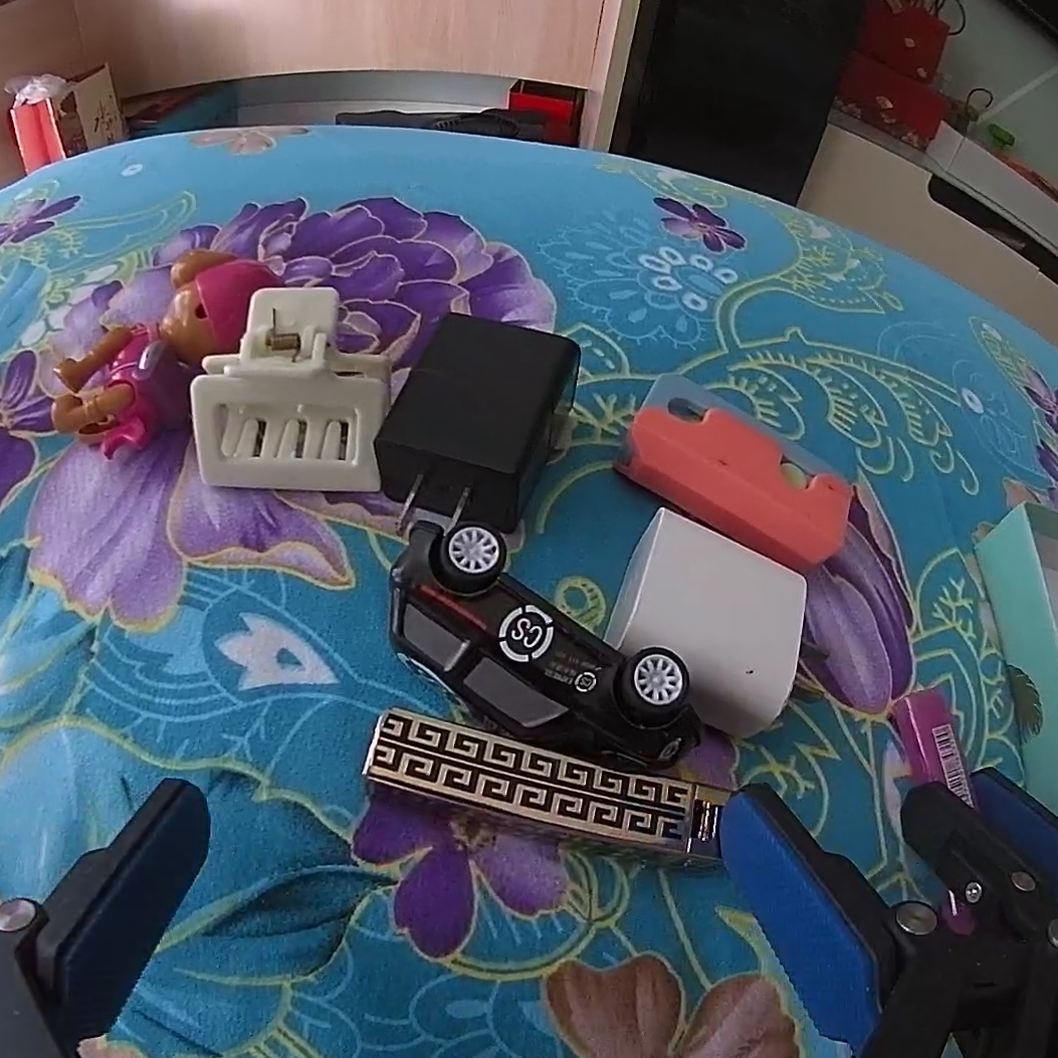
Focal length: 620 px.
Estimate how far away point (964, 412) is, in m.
0.20
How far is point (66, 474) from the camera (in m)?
0.16
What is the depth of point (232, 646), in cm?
14.0
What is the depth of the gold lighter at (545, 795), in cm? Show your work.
Actual span ~ 1.5 cm
Edge pixels: (536, 830), (556, 753)
Span in pixels = sqrt((556 - 536)**2 + (830 - 753)**2) = 80 px
Depth = focal length * actual span / span in pixels = 620 * 1.5 / 80 = 11.6 cm
